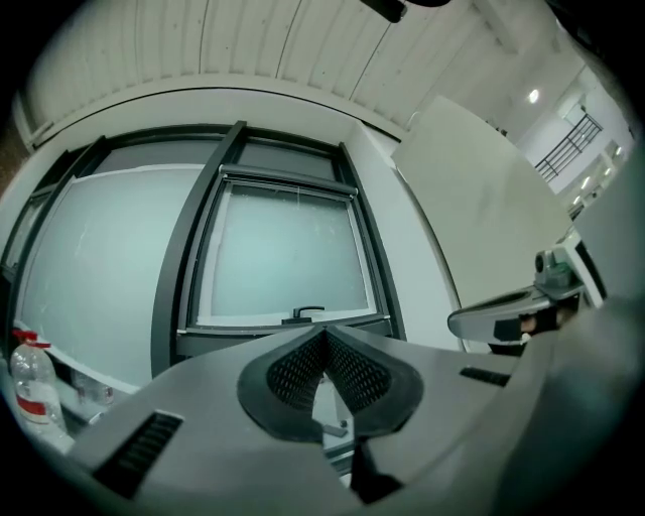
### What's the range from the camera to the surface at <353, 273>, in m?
Depth: 0.792 m.

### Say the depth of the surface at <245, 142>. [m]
Maybe 1.043 m.

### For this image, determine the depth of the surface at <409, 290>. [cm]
About 61.1 cm from the camera.

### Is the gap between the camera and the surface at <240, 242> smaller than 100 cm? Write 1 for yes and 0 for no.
1

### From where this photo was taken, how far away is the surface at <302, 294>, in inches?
Approximately 25.7 in.

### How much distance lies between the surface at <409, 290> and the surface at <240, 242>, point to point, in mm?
Just about 793 mm.

